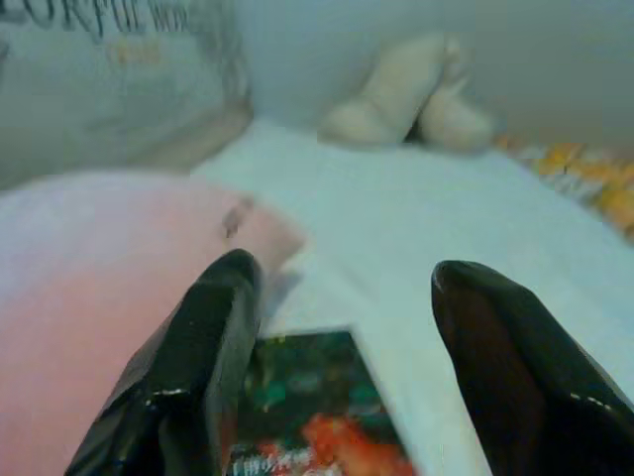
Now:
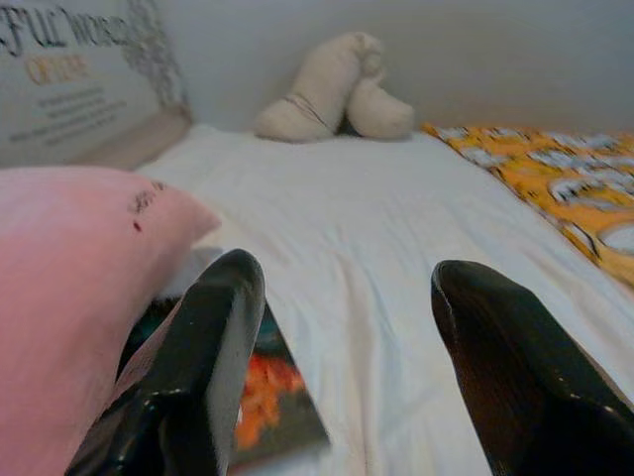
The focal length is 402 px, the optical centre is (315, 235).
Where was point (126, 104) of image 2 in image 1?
[194, 96]
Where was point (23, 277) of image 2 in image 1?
[115, 338]
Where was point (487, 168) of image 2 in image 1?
[583, 199]
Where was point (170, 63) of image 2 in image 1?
[239, 55]
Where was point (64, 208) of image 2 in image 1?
[155, 235]
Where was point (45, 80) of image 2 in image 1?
[122, 68]
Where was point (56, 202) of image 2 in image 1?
[146, 226]
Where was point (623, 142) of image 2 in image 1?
out of view
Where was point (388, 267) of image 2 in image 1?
hidden
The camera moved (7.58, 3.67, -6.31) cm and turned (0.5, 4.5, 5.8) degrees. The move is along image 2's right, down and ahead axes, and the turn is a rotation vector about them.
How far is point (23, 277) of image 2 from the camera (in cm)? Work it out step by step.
Match in image 1: (115, 338)
Lens distortion: small
Without the rotation = (115, 338) rotated by (-0.5, -4.5, -5.8) degrees = (86, 368)
Disparity in y = 368 - 277 = 91 px
Pixels from centre = 368 - 235 = 133 px
Depth = (focal length * move down - pixels from centre * move ahead) / disparity = (402 * 3.67 - 133 * (-6.31)) / 91 = (1475.34 - (-839.23)) / 91 = 2314.57 / 91 = 25.4 cm
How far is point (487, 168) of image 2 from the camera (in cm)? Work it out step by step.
Match in image 1: (583, 199)
Lens distortion: small
Without the rotation = (583, 199) rotated by (-0.5, -4.5, -5.8) degrees = (535, 180)
Disparity in x = 535 - 487 = 48 px
Pixels from centre = 535 - 315 = 220 px
Depth = (focal length * move right - pixels from centre * move ahead) / disparity = (402 * 7.58 - 220 * (-6.31)) / 48 = (3047.16 - (-1388.2)) / 48 = 4435.36 / 48 = 92.4 cm
